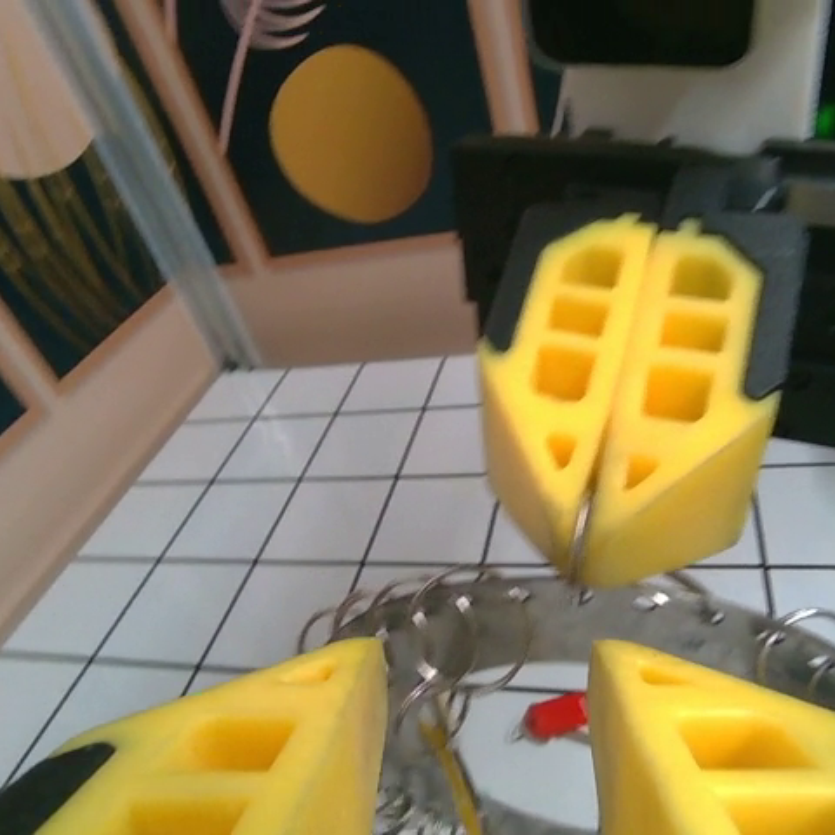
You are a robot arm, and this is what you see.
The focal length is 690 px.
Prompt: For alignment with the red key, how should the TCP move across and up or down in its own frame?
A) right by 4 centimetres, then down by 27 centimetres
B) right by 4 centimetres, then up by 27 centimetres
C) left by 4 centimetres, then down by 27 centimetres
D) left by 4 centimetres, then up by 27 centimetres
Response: A) right by 4 centimetres, then down by 27 centimetres

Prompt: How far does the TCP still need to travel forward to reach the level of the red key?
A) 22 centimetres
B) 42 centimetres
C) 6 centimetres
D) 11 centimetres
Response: A) 22 centimetres

